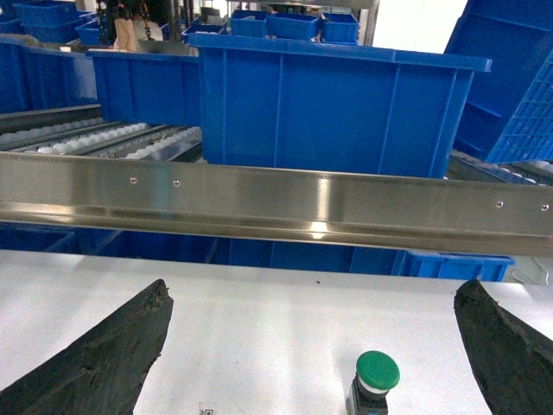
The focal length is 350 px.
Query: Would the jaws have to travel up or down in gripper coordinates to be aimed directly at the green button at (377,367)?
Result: You'd move down.
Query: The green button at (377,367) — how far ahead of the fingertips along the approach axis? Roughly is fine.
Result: 12 cm in the pointing direction.
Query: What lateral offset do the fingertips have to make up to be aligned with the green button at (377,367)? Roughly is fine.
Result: My estimate is 7 cm right.
